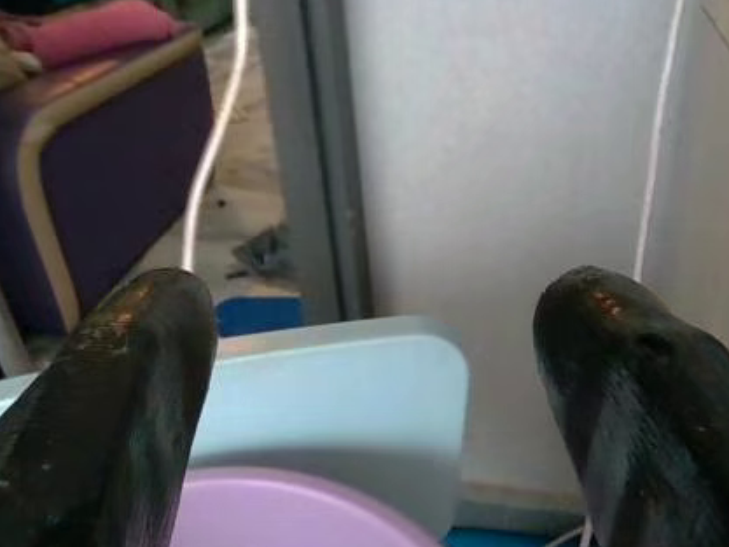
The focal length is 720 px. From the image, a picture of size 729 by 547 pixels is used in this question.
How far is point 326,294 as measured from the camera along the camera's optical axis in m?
0.798

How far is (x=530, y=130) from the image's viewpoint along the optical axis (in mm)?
707

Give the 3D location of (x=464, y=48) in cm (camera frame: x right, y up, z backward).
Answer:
(9.5, 21.5, -67.8)

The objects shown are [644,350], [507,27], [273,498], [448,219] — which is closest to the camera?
[644,350]

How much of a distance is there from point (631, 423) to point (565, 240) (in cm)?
70.8

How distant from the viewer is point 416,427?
43.2 cm

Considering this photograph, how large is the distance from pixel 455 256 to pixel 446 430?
0.381 metres

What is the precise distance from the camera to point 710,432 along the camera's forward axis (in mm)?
67

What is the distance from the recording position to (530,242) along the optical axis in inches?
30.23

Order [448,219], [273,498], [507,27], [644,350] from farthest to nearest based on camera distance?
[448,219], [507,27], [273,498], [644,350]

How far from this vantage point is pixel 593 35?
2.129ft

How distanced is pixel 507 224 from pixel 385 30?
0.240 metres

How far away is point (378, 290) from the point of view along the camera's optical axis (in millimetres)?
834

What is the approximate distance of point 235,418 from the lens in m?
0.419

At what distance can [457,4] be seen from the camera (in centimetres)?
65.9

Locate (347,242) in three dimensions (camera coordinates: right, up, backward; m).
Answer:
(-0.020, 0.034, -0.765)

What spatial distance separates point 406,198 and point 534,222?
0.137 m

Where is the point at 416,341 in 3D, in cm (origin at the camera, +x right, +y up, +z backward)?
(3.0, -3.9, -40.9)

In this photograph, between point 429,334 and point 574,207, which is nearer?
point 429,334

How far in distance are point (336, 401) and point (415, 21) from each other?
411 millimetres

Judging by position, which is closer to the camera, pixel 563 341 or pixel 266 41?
pixel 563 341

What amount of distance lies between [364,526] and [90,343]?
0.318 meters

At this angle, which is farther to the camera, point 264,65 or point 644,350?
point 264,65
